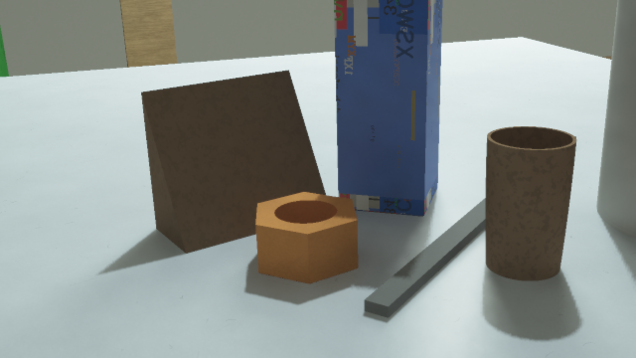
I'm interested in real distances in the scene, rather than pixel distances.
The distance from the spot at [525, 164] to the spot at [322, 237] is 3.0 in.
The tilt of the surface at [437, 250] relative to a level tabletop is 0 deg.
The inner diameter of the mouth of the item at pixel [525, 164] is 1.1 in.
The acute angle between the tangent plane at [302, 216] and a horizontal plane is 90 deg.
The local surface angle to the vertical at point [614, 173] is 0 deg.
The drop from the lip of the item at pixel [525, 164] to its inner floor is 1.8 in.
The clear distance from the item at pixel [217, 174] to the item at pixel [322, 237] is 0.6 in.
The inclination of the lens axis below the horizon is 19 deg.
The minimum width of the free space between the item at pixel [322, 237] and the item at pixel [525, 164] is 1.9 in.
